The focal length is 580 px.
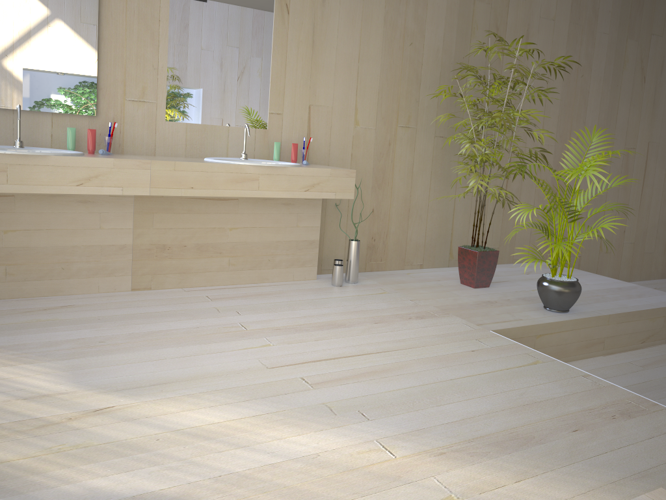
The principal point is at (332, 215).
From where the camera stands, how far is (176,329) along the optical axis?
272 cm

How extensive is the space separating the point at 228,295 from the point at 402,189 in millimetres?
1624

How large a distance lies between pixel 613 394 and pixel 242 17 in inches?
112

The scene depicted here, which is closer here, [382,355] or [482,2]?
[382,355]

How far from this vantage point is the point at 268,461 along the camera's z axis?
166 centimetres

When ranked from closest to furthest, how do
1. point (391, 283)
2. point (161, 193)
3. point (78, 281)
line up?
point (161, 193), point (78, 281), point (391, 283)

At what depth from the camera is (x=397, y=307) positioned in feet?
11.0

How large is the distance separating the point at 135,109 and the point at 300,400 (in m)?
2.04

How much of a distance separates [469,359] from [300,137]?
189 centimetres

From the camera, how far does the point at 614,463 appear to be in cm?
179

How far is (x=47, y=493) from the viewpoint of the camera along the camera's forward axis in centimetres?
145

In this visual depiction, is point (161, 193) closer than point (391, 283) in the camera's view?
Yes

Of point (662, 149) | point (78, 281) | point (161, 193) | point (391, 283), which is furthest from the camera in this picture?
point (662, 149)

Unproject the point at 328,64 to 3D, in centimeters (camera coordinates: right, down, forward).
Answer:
(-3, -101, 387)

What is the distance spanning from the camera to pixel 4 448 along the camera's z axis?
5.35 ft

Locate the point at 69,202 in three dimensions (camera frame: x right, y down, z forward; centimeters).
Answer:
(-141, -7, 308)

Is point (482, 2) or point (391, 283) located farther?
point (482, 2)

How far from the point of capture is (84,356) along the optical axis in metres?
2.32

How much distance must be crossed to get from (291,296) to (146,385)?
142cm

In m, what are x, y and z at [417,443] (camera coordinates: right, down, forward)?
(0.27, 0.72, 1.82)

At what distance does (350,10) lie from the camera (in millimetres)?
3892

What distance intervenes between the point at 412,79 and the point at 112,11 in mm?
2083

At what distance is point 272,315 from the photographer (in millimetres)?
3043
